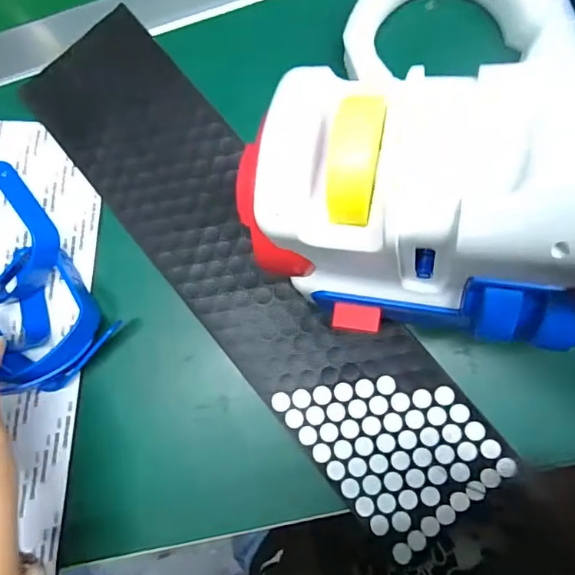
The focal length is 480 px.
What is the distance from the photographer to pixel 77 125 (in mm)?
337

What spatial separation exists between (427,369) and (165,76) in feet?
0.873

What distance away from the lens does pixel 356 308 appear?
10.24 inches

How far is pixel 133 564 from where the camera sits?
84.2 cm

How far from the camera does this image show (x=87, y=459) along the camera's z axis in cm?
32.5

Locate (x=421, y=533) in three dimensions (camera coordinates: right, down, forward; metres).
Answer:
(0.082, 0.151, 0.301)

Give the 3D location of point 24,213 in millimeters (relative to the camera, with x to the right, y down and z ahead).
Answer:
(-165, -46, 295)

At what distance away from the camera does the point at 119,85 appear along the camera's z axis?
1.109 ft

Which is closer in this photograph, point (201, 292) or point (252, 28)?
point (201, 292)

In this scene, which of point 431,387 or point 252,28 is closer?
point 431,387

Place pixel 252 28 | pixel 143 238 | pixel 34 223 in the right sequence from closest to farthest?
1. pixel 34 223
2. pixel 143 238
3. pixel 252 28

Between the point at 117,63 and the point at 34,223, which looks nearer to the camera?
the point at 34,223

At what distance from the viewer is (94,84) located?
0.338m

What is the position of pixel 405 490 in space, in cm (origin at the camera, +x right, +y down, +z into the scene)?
(7.3, 12.7, 30.6)

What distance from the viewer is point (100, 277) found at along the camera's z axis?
334mm

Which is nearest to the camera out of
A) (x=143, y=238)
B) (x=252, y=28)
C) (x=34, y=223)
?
(x=34, y=223)

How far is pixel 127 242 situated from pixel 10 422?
5.85 inches

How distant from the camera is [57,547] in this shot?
32.0cm

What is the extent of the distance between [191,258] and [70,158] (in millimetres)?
115

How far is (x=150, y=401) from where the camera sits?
327mm

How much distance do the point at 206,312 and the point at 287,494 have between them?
129 mm

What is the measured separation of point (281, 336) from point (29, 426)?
18.6cm

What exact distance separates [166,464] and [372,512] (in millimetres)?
137
